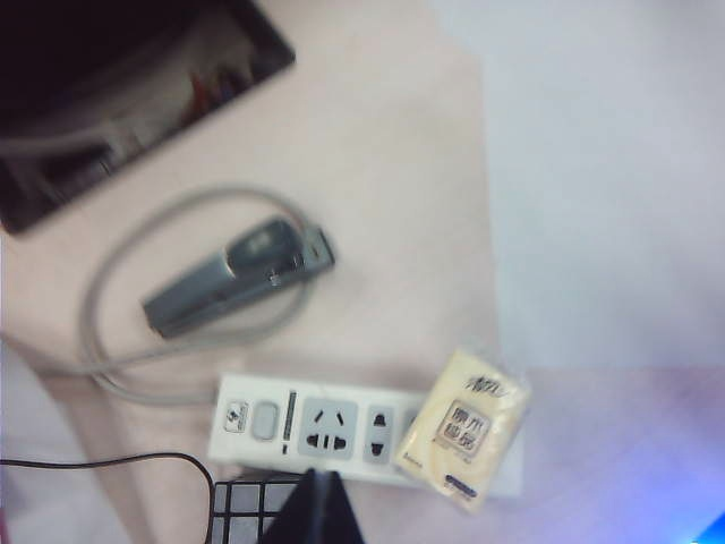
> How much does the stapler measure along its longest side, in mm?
132
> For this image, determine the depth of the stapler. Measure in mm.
329
